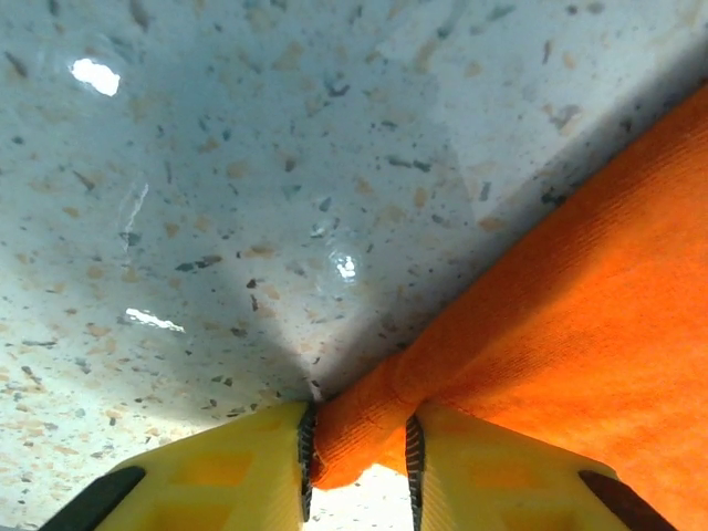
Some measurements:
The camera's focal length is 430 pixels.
Depth estimate for the point at (x=593, y=217), please.
=> 6.4 cm
Depth estimate for the point at (x=352, y=333), please.
=> 7.9 cm
Depth estimate for the point at (x=128, y=333), please.
=> 7.3 cm
Depth estimate for the point at (x=181, y=127), please.
=> 5.3 cm
Depth estimate for the point at (x=534, y=315), please.
=> 7.3 cm
Depth estimate for the point at (x=154, y=226), please.
=> 6.1 cm
